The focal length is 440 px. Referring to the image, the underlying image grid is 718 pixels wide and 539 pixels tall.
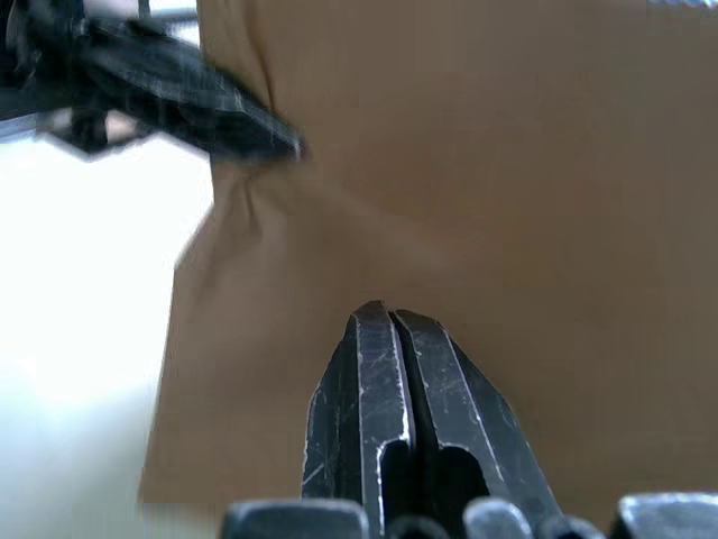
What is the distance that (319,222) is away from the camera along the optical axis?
0.122 metres

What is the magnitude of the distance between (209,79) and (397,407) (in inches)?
4.89

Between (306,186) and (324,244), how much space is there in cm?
2.1

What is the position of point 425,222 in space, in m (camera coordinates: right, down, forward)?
(0.016, -0.010, 0.099)

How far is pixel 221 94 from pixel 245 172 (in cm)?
2.6

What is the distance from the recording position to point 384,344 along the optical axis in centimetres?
7.2

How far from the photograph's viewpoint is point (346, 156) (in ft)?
0.374

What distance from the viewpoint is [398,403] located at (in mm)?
62

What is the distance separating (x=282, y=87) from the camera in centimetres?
13.5

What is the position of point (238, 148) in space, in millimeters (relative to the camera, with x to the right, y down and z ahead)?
(-37, -39, 143)

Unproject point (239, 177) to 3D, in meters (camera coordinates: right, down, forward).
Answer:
(-0.037, -0.029, 0.143)

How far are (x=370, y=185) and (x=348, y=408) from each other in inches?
2.44

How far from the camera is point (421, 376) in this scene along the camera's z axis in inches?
2.61

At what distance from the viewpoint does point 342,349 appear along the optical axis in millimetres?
73

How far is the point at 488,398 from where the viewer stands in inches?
2.57

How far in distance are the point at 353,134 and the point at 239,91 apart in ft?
0.171

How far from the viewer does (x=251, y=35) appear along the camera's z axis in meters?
0.135

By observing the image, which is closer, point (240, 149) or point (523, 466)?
point (523, 466)

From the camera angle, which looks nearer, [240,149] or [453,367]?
[453,367]

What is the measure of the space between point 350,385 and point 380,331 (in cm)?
1.2
